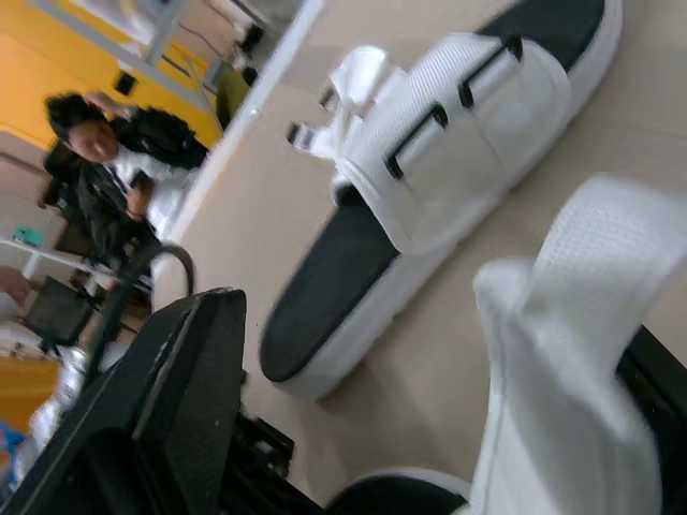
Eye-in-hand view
Depth of pixel 307,290 from the viewer (centimetres)? Leave out the unit.
25.3
Along the viewing direction, how far away is pixel 297,421 (centimetres)? Leave out the unit.
25.5
What is the depth value of pixel 666,143 (centimetres)? Leave out the unit.
15.9
If you measured from the camera, would pixel 563,285 or pixel 317,271 be closer?
pixel 563,285
Camera distance of pixel 474,106 (centimetres)? Leave out the unit.
17.3
How much distance separates the camera from pixel 555,170 (centimetres)? Leave out the unit.
19.0
